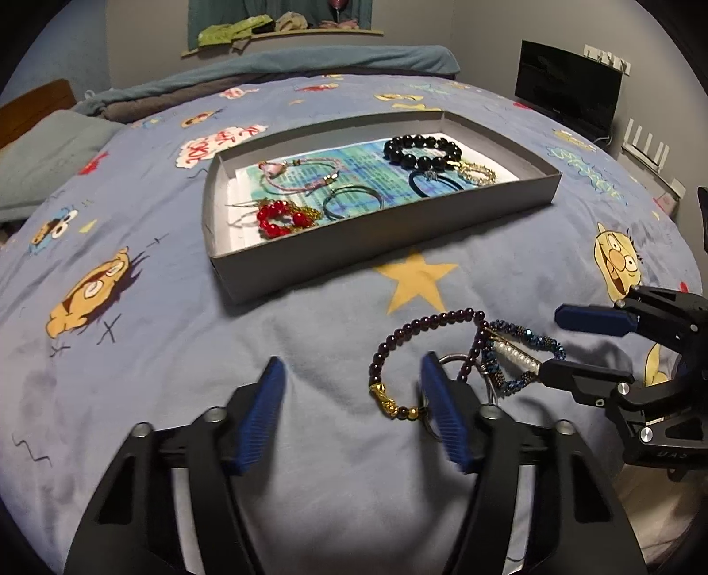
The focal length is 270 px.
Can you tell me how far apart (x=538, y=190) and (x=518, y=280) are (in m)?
0.095

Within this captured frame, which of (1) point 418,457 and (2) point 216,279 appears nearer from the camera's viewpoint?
(1) point 418,457

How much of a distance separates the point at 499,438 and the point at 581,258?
200 mm

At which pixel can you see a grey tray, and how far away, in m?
(376, 239), 0.152 m

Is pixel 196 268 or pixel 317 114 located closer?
pixel 196 268

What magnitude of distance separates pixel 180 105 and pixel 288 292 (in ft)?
3.367

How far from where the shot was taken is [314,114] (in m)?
0.396

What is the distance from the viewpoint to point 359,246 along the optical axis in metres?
0.151

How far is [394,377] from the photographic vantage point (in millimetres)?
129

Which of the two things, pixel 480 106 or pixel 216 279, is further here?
pixel 480 106

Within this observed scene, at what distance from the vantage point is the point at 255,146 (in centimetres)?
24.6

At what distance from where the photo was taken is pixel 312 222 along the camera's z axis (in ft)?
0.603

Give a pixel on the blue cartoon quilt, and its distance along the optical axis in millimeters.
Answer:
[132, 354], 112 millimeters

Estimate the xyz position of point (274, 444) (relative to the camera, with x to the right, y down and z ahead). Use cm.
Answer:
(-3.6, 6.8, 10.4)

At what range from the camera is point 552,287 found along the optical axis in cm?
15.8

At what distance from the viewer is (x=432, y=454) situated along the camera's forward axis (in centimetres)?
11.2

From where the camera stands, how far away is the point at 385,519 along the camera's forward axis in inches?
3.58

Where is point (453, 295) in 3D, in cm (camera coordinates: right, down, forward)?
(5.8, 0.2, 15.3)

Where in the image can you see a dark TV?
(568, 84)

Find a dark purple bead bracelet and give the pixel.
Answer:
[398,340]

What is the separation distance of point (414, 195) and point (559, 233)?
133 mm
